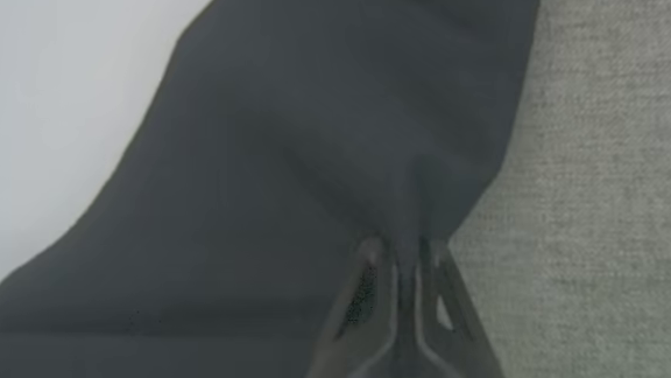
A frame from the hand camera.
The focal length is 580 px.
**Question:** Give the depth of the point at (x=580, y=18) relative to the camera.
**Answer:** 12.5 cm

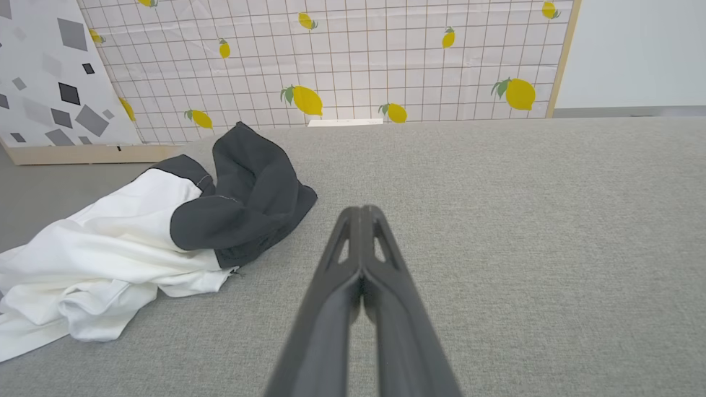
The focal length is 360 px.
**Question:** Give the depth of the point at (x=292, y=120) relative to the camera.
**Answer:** 103.3 cm

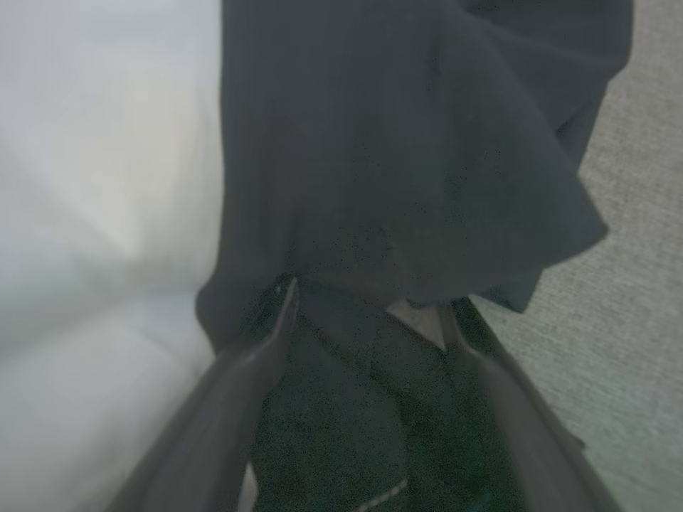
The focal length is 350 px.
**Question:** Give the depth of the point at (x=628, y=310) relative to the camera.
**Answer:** 9.7 cm

